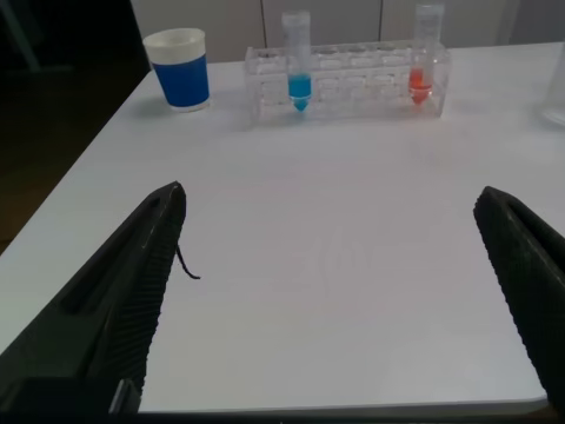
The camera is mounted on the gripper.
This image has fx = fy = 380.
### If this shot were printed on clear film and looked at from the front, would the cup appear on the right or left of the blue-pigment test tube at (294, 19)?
left

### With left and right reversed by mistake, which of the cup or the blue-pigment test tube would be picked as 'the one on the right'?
the cup

